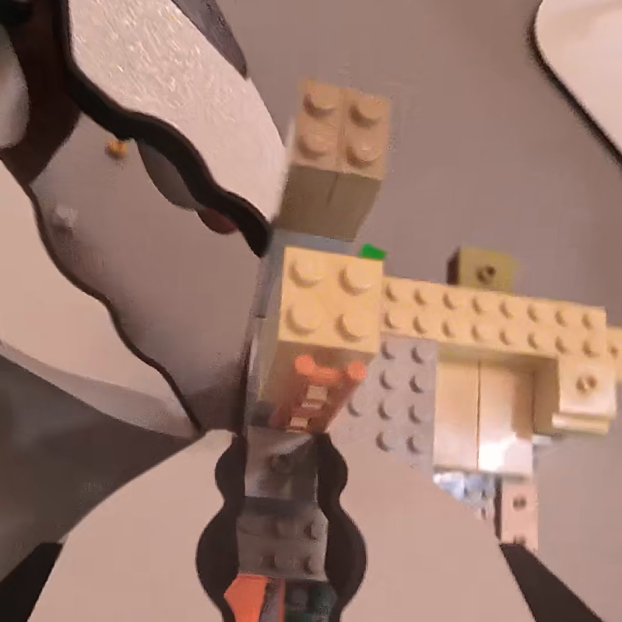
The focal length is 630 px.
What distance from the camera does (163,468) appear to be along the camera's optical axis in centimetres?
10.7

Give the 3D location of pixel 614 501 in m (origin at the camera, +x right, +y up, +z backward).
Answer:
(0.132, -0.084, -0.264)

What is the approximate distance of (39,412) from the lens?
23.5cm

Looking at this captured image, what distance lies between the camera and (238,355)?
0.260m

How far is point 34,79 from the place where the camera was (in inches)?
6.96

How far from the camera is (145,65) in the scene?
0.157 m

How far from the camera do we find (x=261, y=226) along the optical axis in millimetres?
170

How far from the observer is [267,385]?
0.112 m

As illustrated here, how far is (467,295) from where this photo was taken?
170mm

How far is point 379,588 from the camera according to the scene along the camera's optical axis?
8.0cm

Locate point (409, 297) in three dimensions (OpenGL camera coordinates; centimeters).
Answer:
(2.5, 0.1, -16.7)
